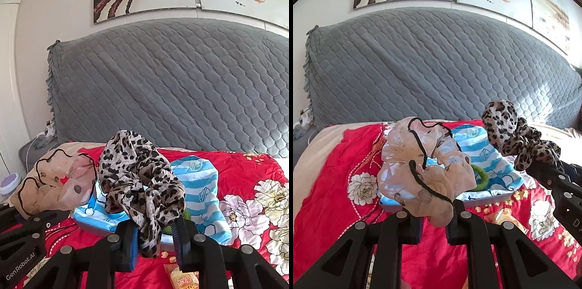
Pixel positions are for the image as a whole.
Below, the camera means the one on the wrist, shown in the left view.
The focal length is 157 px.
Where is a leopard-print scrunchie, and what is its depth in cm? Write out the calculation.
Pixel: (138, 183)
Endpoints: (113, 213), (171, 166)
Size in pixels = √((171 − 113)² + (213 − 166)²) = 75 px
Physical size ≈ 5.8 cm
Depth = focal length × physical size / size in pixels = 157 × 5.8 / 75 = 12.1 cm
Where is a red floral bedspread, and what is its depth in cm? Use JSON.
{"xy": [248, 173], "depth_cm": 41.3}
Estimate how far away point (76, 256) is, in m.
0.064
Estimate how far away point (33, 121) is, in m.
1.133
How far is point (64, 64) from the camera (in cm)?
57.0
